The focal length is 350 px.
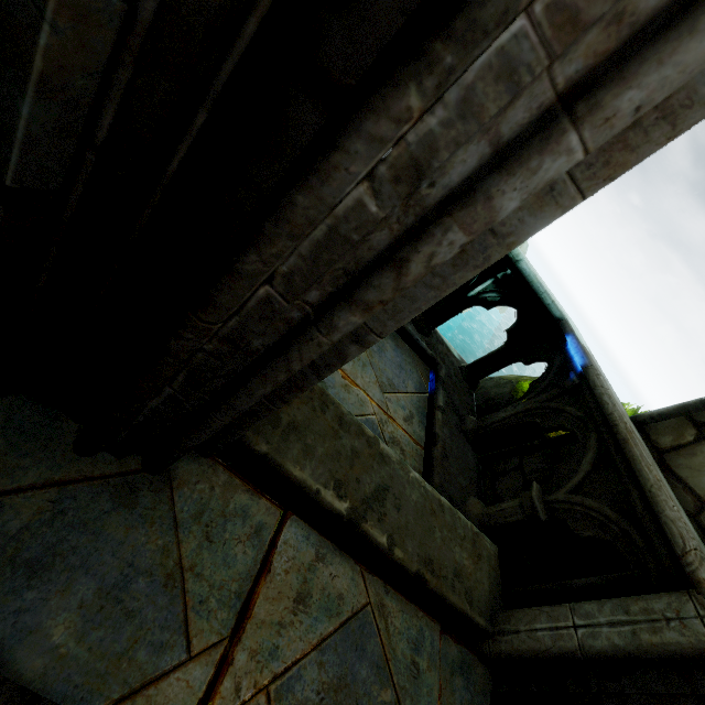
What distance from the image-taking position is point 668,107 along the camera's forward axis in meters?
0.59

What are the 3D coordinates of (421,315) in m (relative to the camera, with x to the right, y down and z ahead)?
(0.79, -0.42, 4.04)

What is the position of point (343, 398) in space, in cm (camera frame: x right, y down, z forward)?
(-7, 34, 264)

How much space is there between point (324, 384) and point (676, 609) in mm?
2147

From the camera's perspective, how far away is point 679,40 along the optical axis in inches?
16.8

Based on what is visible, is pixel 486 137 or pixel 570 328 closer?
pixel 486 137

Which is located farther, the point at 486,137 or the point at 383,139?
the point at 486,137

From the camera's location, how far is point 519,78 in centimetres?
46

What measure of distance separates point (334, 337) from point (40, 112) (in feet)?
1.91

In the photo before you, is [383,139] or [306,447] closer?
[383,139]

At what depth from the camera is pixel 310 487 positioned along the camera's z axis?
5.39 ft

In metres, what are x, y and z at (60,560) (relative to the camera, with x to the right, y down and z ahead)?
(-0.86, 0.61, 1.03)

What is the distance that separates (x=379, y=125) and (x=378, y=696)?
2030 millimetres

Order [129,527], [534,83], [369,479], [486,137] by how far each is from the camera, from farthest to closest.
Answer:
[369,479] → [129,527] → [486,137] → [534,83]

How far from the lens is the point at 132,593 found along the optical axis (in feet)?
3.65

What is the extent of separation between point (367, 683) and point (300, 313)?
5.37 ft

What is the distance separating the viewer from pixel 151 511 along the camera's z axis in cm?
126

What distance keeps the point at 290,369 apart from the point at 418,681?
5.79ft

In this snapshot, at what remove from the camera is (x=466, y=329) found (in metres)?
35.1

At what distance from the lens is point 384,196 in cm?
58

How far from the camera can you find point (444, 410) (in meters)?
3.48

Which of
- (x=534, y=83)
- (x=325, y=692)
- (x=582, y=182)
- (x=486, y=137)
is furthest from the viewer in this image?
(x=325, y=692)

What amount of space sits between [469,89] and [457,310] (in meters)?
3.60
